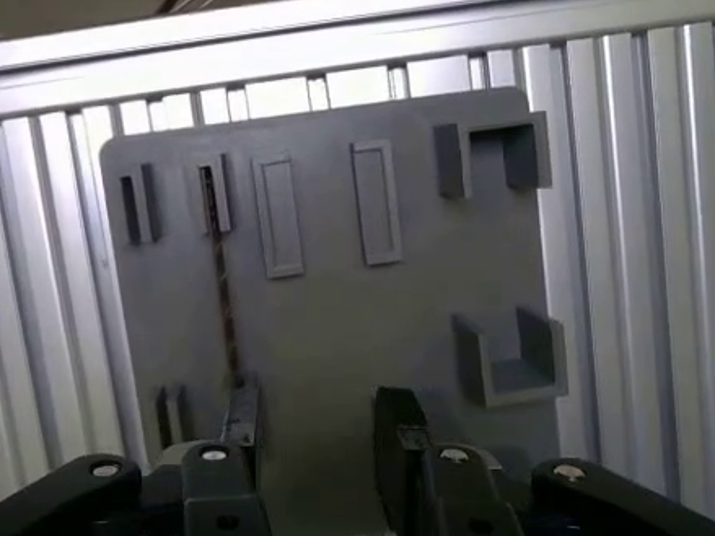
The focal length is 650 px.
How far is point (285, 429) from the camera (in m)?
0.323
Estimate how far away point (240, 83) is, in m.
0.313
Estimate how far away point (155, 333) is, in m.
0.316
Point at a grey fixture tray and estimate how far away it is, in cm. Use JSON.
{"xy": [381, 224], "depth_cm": 30.4}
